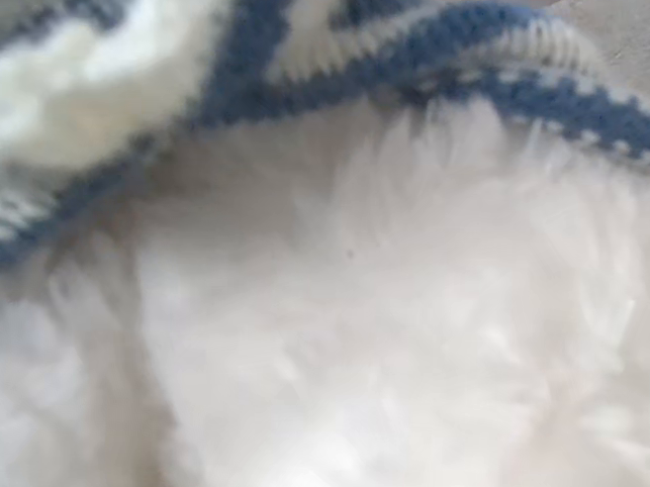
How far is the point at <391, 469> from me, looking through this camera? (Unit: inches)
~2.7 inches

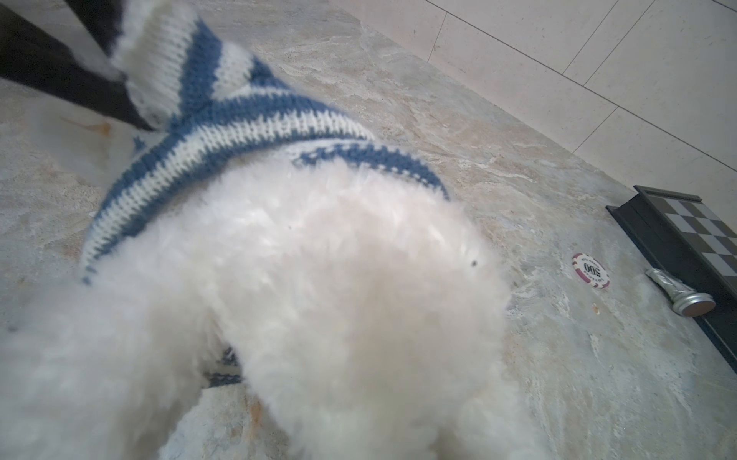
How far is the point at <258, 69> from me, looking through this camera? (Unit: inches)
~2.8 inches

